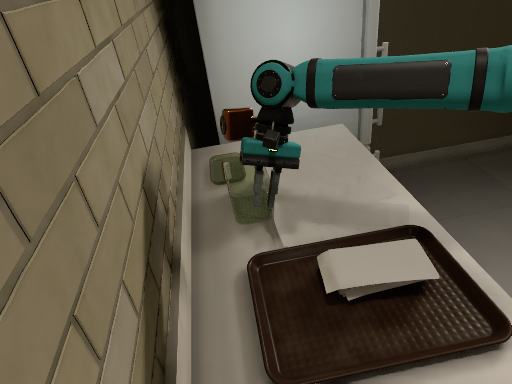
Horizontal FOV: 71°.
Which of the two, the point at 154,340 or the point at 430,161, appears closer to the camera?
the point at 154,340

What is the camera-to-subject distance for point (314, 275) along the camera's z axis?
0.74 meters

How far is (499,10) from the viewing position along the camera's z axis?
219.2 cm

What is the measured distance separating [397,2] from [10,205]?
2.37 m

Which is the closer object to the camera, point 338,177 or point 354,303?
point 354,303

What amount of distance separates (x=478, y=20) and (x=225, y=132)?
2241 mm

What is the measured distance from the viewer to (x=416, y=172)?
8.519ft

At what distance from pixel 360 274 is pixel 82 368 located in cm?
50.2

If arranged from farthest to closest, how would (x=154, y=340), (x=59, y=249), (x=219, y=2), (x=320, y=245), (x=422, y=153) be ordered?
1. (x=422, y=153)
2. (x=219, y=2)
3. (x=320, y=245)
4. (x=154, y=340)
5. (x=59, y=249)

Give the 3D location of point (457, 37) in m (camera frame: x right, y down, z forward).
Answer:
(1.259, -0.965, 2.240)

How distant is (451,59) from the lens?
1.691 feet

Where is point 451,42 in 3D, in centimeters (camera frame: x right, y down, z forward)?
(122.8, -93.9, 225.1)

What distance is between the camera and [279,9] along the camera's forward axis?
1229 millimetres

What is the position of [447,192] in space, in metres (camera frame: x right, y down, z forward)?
(1.257, 0.003, 2.354)

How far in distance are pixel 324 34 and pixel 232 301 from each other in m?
1.02

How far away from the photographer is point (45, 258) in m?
0.26

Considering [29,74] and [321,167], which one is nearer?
[29,74]

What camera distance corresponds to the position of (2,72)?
24.4cm

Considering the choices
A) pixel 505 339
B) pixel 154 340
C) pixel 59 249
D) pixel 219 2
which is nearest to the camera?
pixel 59 249

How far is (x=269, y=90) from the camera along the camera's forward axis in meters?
0.63

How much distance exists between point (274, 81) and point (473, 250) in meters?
1.77

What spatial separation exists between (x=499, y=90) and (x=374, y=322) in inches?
16.33

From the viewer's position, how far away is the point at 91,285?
321mm
